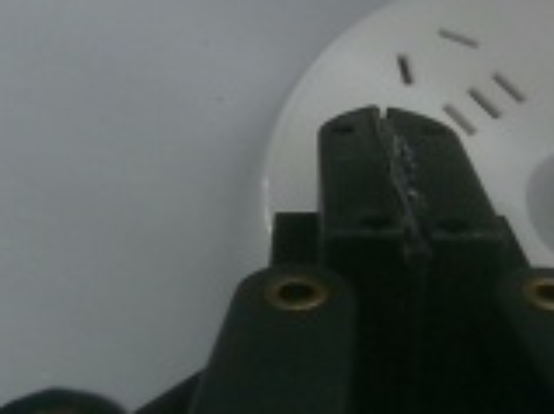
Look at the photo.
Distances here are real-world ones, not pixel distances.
distance from pixel (378, 227) to pixel (36, 224) is roughly ninety-eight millimetres
From where the picture was taken, pixel (116, 158) is about one hundred sixty-four millimetres away.
The distance from the camera to pixel (378, 227) is seventy-eight millimetres.
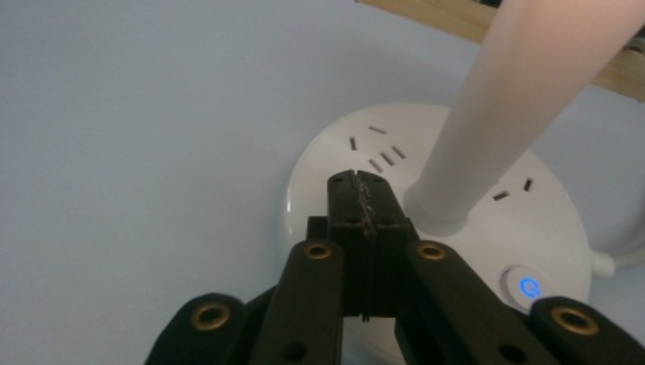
distance from pixel (448, 272) to pixel (174, 26) is roughly two hundred forty-four millimetres
From where the picture was taken, the white stem seen at (525, 98) is about sixty-seven millimetres away.
The distance from the camera to the power button seen at (530, 288) is one hundred nine millimetres.
